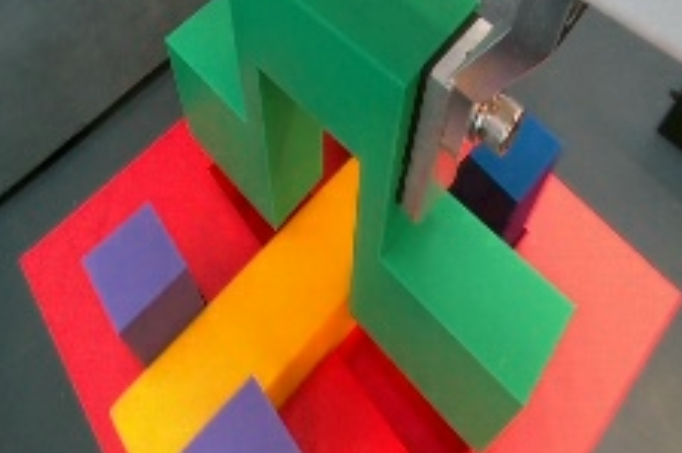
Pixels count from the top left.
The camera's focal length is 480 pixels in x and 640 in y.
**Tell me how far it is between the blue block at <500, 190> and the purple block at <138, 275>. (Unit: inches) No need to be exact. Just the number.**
5

